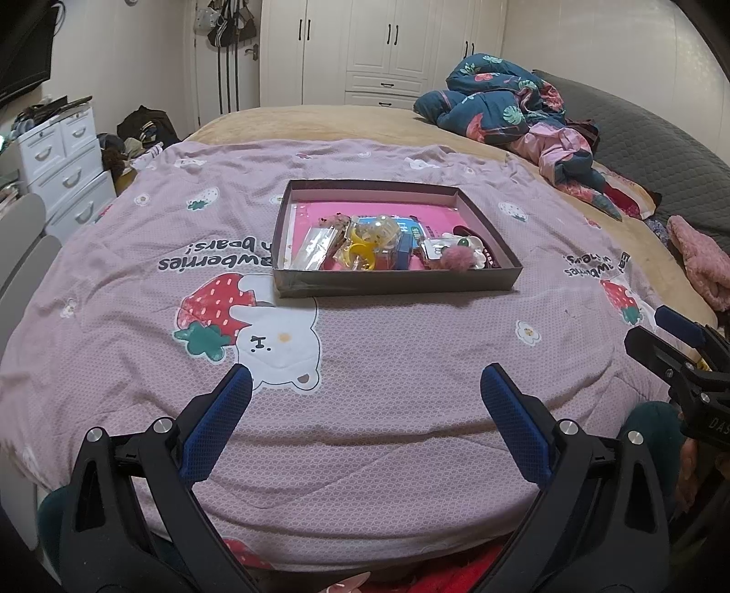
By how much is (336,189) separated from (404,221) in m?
0.127

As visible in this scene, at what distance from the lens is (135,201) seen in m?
0.382

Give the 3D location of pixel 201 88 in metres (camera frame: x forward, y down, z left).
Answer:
(2.128, -2.257, 1.818)

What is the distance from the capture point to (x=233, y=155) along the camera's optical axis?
0.582m

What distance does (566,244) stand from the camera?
431mm

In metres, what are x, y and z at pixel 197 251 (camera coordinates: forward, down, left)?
(0.323, -0.052, 0.221)

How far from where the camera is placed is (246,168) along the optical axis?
516 mm

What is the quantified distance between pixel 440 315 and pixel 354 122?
105.3 cm

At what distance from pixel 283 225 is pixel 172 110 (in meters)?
3.004

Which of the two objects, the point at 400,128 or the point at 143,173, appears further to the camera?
the point at 400,128

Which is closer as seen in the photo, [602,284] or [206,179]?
[602,284]

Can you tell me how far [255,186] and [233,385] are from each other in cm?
43.7

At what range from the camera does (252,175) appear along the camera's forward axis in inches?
19.17

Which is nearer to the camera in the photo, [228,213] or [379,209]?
[228,213]

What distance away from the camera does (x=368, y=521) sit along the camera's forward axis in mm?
145

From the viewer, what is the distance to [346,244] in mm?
320

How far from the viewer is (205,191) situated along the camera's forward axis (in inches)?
17.06

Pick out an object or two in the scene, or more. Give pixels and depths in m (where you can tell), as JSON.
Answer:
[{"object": "shallow dark cardboard box", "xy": [397, 283], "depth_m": 0.297}, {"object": "clear packet", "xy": [315, 247]}, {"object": "fluffy pink pom-pom", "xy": [456, 259], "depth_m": 0.291}, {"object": "clear yellowish plastic trinket", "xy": [381, 235]}, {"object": "lilac strawberry-bear quilt", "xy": [411, 365], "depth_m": 0.241}]
